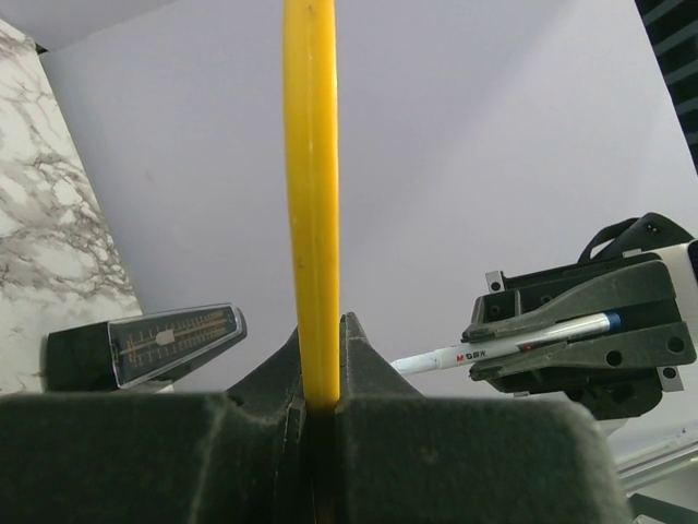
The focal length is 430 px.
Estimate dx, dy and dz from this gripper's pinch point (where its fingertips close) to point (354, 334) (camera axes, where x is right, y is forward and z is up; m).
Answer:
(0.007, -0.031, 0.000)

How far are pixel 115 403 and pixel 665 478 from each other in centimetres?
108.7

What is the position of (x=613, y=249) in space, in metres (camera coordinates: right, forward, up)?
(0.194, 0.315, 0.013)

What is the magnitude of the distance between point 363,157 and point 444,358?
57.4 cm

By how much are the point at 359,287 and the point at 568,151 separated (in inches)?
17.02

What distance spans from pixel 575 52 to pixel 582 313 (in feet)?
2.28

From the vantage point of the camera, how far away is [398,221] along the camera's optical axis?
2.421ft

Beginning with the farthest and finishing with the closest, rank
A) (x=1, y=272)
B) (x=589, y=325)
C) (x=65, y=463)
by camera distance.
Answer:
1. (x=1, y=272)
2. (x=589, y=325)
3. (x=65, y=463)

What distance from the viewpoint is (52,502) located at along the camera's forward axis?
30mm

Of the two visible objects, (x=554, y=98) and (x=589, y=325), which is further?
(x=554, y=98)

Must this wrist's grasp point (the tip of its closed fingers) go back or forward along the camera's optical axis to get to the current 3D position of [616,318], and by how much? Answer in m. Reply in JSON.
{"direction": "forward", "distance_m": 0.071}

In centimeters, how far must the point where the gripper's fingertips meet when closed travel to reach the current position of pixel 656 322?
18.6

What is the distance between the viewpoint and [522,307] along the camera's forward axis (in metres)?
0.26

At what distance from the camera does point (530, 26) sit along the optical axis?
0.72 meters

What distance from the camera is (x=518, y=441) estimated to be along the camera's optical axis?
0.107ft

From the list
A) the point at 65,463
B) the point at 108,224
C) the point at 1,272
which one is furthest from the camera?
the point at 108,224

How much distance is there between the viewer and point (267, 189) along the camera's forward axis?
739mm

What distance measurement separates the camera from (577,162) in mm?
734

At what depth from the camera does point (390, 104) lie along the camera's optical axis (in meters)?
0.73

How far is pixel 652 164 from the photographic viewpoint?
0.74 metres

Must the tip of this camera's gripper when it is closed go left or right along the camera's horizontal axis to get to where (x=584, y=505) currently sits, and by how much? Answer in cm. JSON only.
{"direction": "right", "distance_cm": 2.3}

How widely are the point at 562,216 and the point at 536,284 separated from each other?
0.55 meters

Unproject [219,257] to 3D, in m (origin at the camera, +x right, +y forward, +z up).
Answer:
(-0.229, 0.741, 0.018)

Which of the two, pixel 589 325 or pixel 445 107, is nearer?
pixel 589 325

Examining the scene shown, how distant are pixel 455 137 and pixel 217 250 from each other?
0.45m

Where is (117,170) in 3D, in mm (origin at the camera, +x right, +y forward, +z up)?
(-404, 729, 166)
